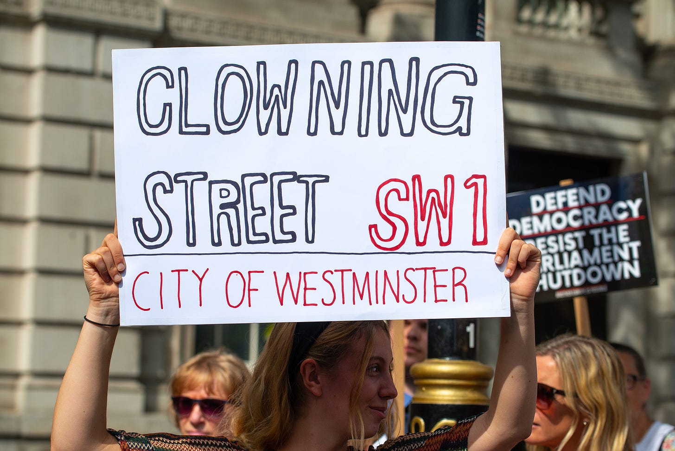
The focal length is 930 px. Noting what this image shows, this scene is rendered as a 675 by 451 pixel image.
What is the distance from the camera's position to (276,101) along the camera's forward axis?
98.5 inches

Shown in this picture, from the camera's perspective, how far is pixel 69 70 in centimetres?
833

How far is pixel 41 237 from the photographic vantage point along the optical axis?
26.5 feet

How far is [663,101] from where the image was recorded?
11.3 metres

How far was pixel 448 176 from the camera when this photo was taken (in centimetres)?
242

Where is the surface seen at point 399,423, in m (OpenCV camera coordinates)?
(0.20, 0.64, 3.01)

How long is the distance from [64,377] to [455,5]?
2139 mm

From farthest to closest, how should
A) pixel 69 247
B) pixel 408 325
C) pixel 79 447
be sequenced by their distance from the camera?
pixel 69 247, pixel 408 325, pixel 79 447

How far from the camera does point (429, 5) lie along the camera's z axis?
401 inches

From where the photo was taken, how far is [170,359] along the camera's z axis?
8.73 m

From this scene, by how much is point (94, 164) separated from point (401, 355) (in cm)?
519

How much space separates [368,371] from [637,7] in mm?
10446

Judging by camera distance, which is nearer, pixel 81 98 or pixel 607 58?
pixel 81 98

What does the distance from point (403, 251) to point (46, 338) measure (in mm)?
6254

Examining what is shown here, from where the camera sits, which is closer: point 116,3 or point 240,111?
point 240,111

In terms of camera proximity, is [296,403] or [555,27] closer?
[296,403]

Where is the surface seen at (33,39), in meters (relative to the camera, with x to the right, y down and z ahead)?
(-2.74, -1.68, 8.38)

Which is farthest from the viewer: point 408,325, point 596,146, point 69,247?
point 596,146

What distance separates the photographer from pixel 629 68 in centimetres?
1124

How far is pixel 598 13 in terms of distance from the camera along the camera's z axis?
11219 millimetres

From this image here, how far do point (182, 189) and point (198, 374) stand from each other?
175 centimetres

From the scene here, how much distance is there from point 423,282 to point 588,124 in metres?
9.05

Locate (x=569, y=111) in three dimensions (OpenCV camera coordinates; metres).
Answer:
(2.69, -1.32, 10.77)
